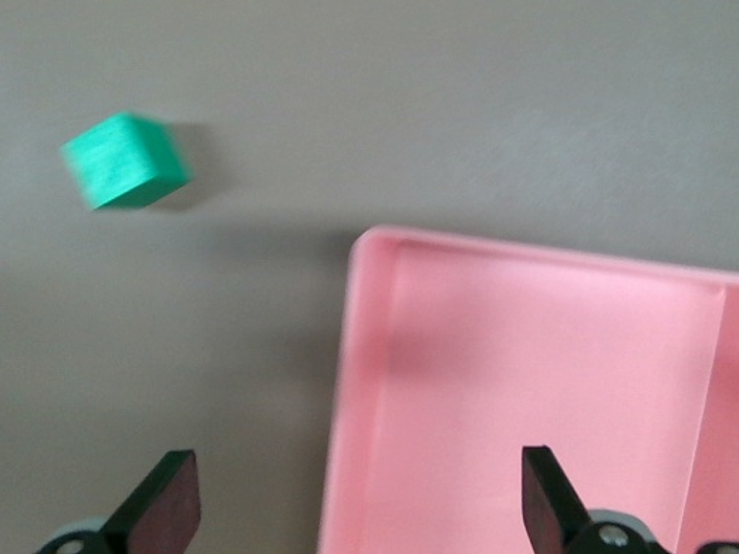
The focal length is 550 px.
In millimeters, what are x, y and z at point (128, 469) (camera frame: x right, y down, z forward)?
(-194, 155, 458)

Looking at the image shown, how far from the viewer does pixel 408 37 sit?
14.75 inches

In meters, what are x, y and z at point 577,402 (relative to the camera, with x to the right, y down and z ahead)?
(0.146, 0.088, 0.381)

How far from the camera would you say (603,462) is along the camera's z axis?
38.3 centimetres

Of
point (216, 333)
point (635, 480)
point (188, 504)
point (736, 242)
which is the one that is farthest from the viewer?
point (216, 333)

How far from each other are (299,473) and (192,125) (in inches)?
10.88

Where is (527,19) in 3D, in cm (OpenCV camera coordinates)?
(10.7, -17.4, 35.8)

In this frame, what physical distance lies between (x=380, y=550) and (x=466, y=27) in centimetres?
38.8

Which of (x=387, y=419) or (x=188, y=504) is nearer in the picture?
(x=188, y=504)

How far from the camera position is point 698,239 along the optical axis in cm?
35.4

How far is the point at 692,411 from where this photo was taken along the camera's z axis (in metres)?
0.364

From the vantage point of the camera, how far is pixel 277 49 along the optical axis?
39.4 centimetres

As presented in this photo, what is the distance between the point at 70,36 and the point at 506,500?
0.480 m

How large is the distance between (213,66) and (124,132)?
85 millimetres

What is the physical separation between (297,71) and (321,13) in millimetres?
44

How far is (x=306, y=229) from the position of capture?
0.406 meters

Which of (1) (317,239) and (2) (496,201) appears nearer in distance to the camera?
(2) (496,201)

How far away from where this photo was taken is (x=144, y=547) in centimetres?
12.2

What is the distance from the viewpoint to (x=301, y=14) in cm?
38.7

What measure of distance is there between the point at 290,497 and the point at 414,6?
375 millimetres

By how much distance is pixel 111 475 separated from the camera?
461 mm

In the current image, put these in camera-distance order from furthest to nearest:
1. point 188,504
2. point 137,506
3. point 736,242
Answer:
point 736,242 → point 188,504 → point 137,506
